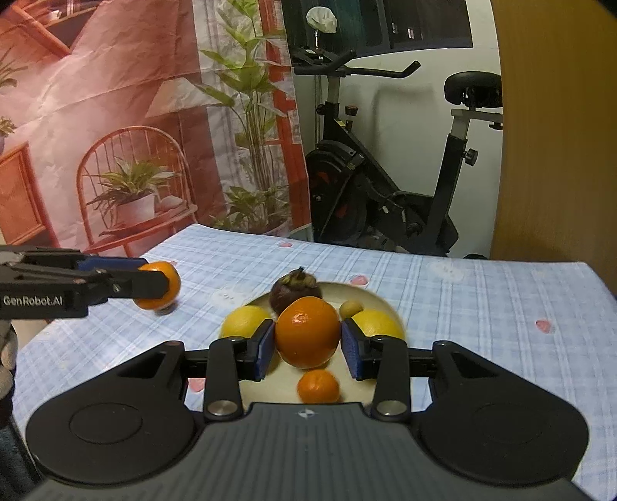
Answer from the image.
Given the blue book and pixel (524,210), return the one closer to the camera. Not in view
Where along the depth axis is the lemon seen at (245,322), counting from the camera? 26.8 centimetres
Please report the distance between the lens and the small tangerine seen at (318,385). 22.1 centimetres
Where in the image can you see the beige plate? (370,299)
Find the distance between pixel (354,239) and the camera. 132.4 centimetres
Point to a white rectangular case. No white rectangular case visible
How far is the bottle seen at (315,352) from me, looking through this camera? Not in frame
